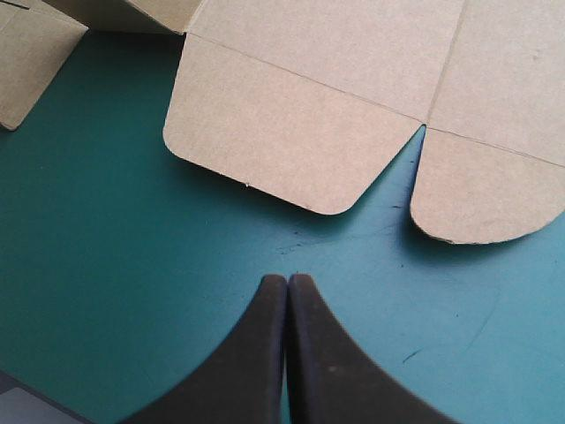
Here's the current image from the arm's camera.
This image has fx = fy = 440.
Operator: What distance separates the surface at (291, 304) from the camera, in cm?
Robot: 10.1 cm.
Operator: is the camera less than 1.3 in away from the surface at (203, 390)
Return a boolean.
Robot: False
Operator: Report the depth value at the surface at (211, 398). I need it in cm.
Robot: 6.5 cm.
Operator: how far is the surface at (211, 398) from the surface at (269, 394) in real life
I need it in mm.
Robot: 9 mm.
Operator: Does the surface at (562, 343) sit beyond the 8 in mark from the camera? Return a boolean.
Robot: False
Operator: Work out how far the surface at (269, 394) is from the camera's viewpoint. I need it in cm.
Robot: 6.7 cm.
